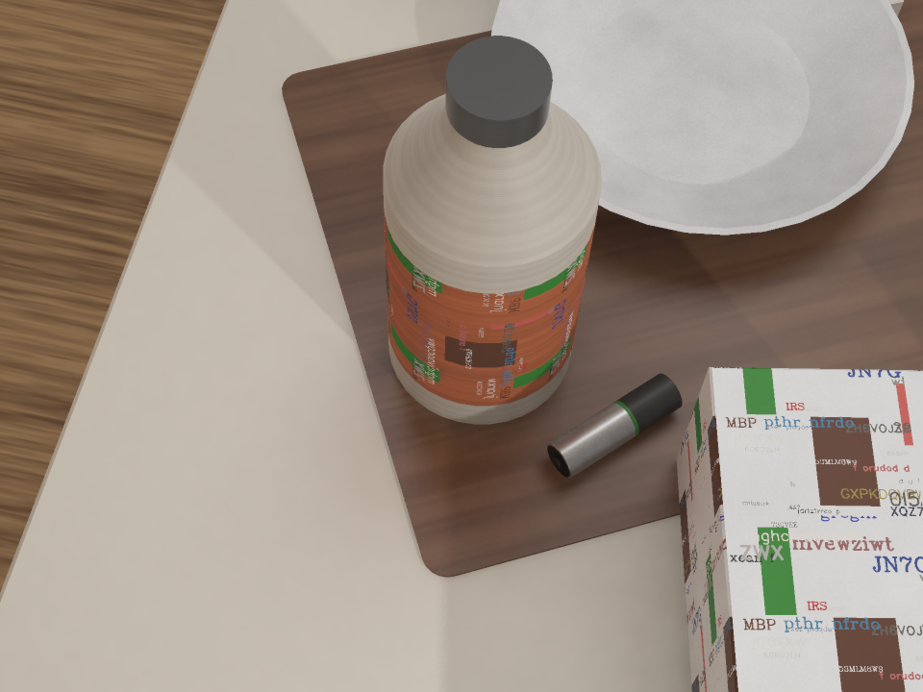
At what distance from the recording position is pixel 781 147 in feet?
2.008

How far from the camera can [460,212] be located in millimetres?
455

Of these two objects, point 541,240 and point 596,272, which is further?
point 596,272

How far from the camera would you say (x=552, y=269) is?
1.551 feet

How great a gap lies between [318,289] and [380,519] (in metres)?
0.096

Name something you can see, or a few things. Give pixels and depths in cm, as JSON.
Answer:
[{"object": "bottle", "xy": [487, 236], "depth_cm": 45.6}, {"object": "plate", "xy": [726, 102], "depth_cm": 62.2}]

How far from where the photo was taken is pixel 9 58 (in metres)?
1.435

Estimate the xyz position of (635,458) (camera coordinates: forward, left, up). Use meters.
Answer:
(0.551, -0.062, -0.040)

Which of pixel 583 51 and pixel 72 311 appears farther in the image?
pixel 72 311

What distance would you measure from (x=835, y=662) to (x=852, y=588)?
23 mm

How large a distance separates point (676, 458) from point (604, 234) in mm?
97

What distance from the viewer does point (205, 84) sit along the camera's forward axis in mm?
627

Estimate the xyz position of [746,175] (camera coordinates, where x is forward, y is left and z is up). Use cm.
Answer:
(60.5, -11.1, 6.7)

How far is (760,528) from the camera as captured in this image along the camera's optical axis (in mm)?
462

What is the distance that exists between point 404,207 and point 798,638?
17.1 cm

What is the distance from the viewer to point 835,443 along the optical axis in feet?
1.562

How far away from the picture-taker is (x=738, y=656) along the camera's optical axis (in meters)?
0.443

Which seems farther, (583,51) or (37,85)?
(37,85)
